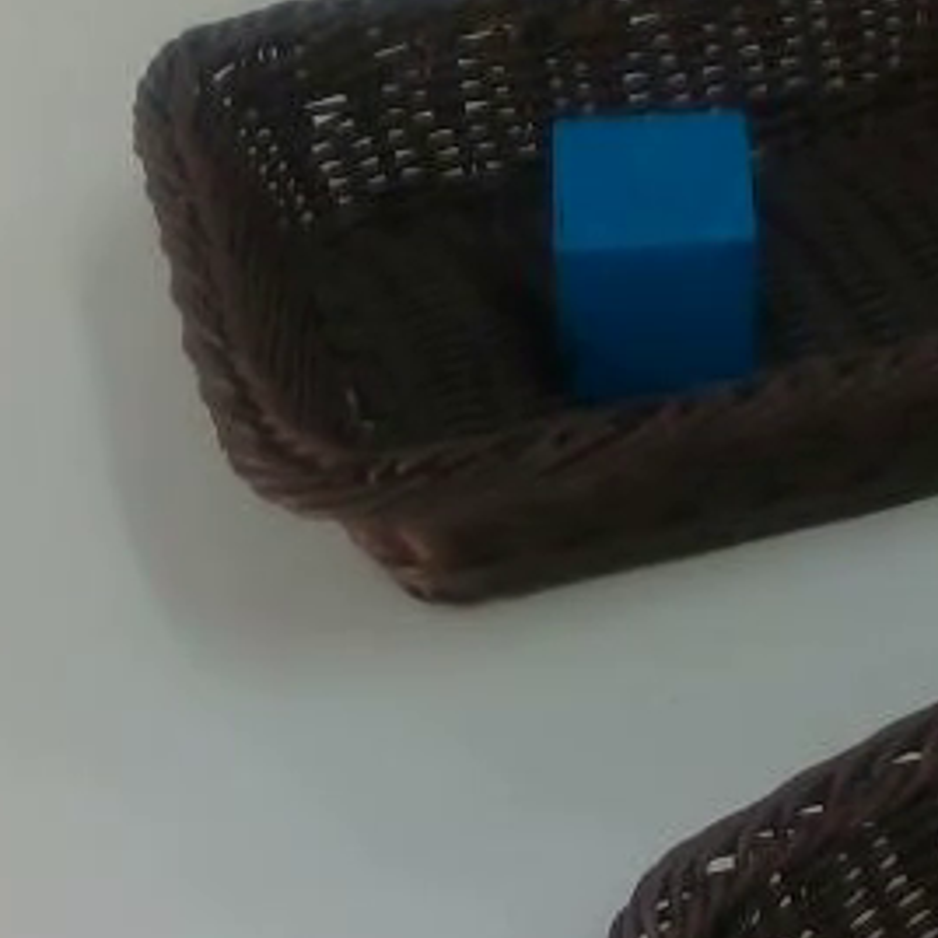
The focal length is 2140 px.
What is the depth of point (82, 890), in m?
0.483
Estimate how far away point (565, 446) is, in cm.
47.1
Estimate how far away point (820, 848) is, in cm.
41.4
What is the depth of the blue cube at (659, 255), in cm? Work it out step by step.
Real span: about 5.0 cm
Endpoints: (555, 261), (761, 250)
Span in the image = sqrt((761 - 555)^2 + (261 - 250)^2) = 206 px
Depth = focal length * real span / span in the image = 2140 * 5.0 / 206 = 51.9 cm
